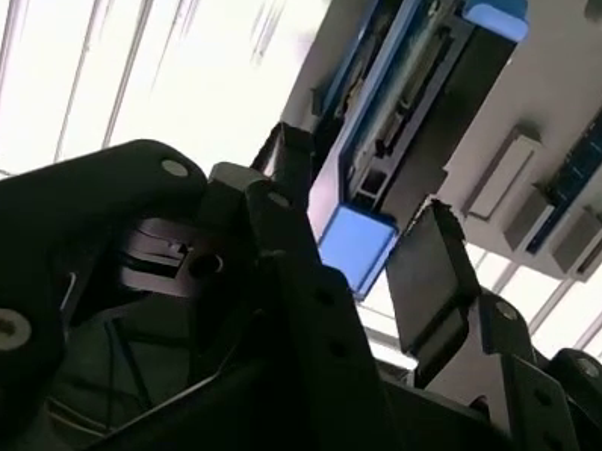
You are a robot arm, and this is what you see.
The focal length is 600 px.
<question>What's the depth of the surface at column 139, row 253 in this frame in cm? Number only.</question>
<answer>10.2</answer>
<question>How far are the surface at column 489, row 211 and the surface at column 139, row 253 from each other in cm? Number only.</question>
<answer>27.5</answer>
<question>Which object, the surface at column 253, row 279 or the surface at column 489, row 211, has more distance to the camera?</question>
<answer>surface at column 489, row 211</answer>
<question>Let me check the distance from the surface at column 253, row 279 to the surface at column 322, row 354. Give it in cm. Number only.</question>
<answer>2.4</answer>
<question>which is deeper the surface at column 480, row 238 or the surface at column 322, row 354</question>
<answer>surface at column 480, row 238</answer>
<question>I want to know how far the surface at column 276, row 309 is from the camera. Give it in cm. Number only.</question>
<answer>8.7</answer>
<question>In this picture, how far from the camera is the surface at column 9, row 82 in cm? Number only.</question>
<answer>33.4</answer>
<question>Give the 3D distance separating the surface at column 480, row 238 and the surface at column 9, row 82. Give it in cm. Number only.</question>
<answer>28.2</answer>
